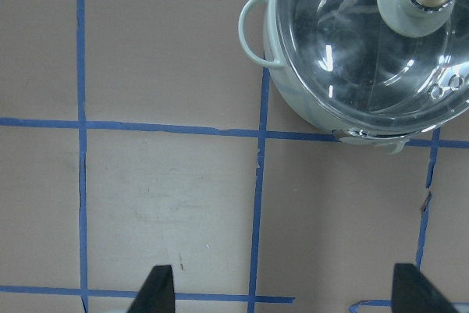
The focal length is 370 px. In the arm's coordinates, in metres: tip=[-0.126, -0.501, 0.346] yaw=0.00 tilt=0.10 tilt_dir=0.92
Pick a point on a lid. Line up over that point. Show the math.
Lid: pixel (378, 78)
Going straight down, the gripper lands at: (255, 181)
Error right in the picture: about 0.147 m
Error up in the picture: about 0.128 m
Picture right, in the arm's axes = (cos(yaw), sin(yaw)) = (cos(0.00), sin(0.00)) = (1.000, 0.000)
Picture up, in the arm's axes = (-sin(yaw), cos(yaw)) = (0.000, 1.000)
Move = error right * picture right + error up * picture up = 0.147 * (1.000, 0.000) + 0.128 * (0.000, 1.000) = (0.147, 0.128) m
Goal = tip + move = (-0.126, -0.501) + (0.147, 0.128) = (0.021, -0.373) m
Distance to move = sqrt(0.147^2 + 0.128^2) = 0.195 m
Lined up to begin with (within 0.02 m)? 0.195 >= 0.02, so no
